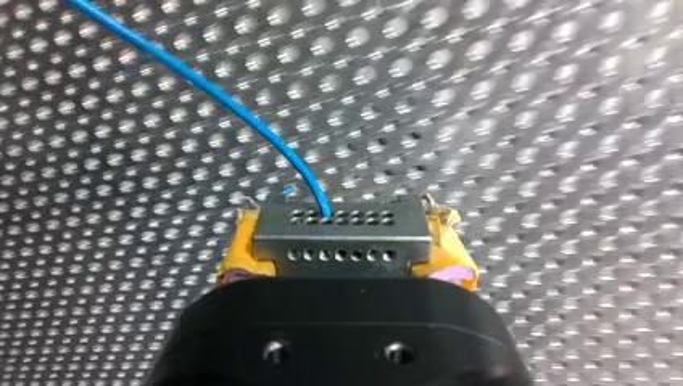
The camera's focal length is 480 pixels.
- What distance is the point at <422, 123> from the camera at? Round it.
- Roughly 27 cm.
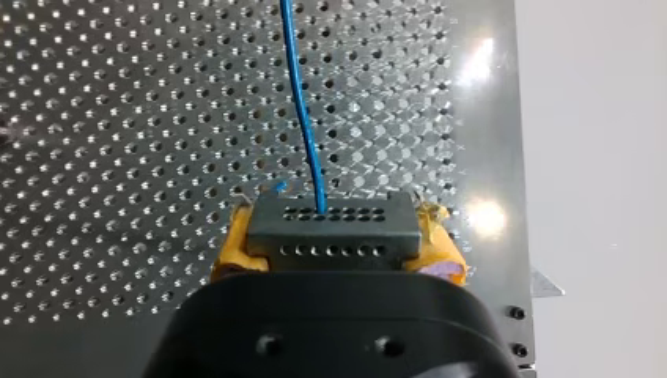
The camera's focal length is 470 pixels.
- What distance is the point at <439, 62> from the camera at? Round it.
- Roughly 39 cm.
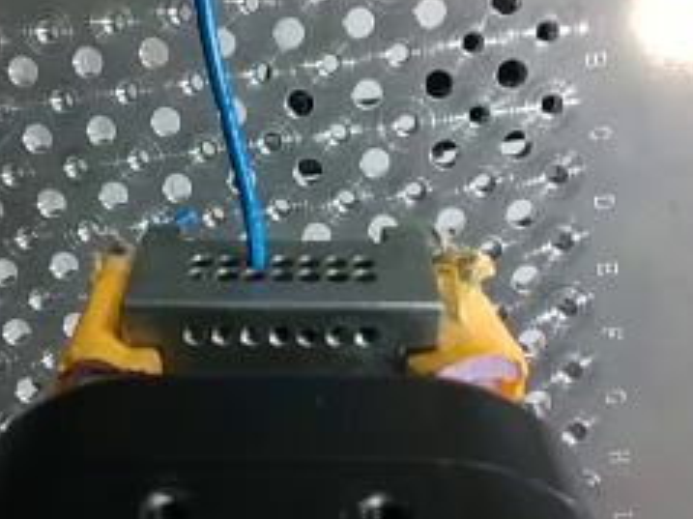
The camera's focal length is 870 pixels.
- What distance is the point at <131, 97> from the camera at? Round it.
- Roughly 26 cm.
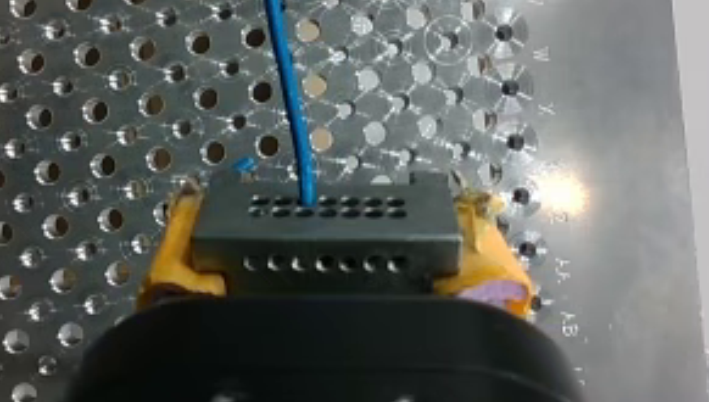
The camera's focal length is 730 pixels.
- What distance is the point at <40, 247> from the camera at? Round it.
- Roughly 28 cm.
